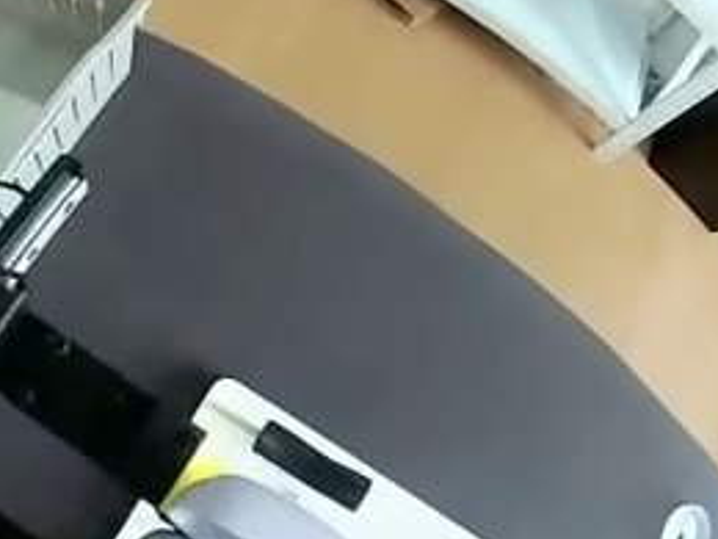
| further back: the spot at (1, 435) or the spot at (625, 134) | spot at (625, 134) |
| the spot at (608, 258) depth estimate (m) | 1.43 |
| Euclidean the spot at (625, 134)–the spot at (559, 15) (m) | 0.34 |
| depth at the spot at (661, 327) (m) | 1.45 |
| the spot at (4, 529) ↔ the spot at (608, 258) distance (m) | 1.53 |
